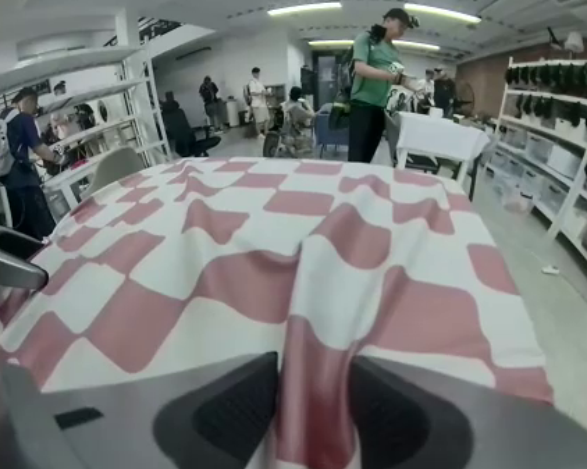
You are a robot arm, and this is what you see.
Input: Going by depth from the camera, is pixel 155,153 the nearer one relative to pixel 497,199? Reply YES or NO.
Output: NO.
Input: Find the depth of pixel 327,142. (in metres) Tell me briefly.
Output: 3.00 m from the camera.
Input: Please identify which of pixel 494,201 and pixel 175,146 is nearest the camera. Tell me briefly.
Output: The nearer one is pixel 494,201.
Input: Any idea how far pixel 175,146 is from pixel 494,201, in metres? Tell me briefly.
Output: Best guess: 4.26 m.
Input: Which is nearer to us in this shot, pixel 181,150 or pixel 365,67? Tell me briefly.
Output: Pixel 365,67, it seems.
